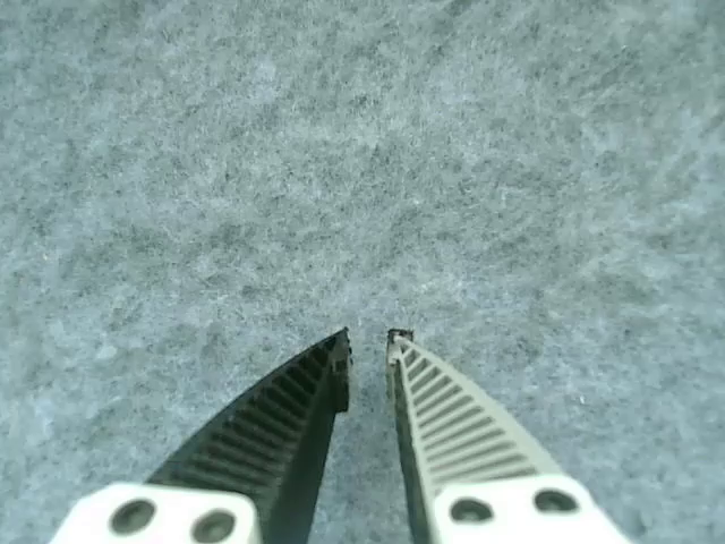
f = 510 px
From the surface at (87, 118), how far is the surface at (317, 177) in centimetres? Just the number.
7.5
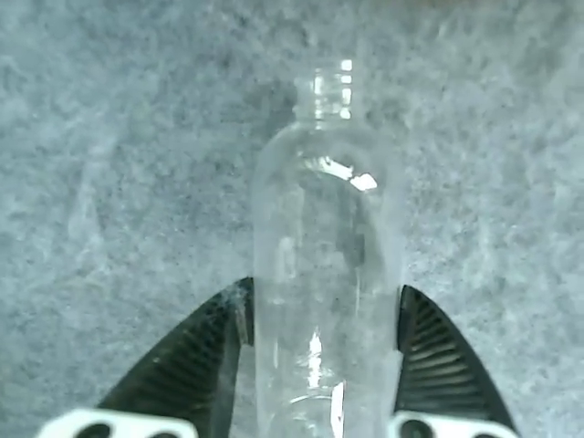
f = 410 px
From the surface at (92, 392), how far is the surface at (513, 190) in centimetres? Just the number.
15.8
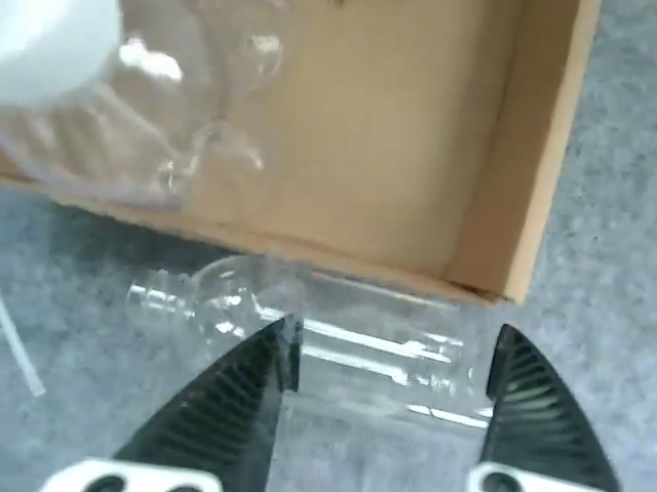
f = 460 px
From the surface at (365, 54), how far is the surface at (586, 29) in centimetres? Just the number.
7.0
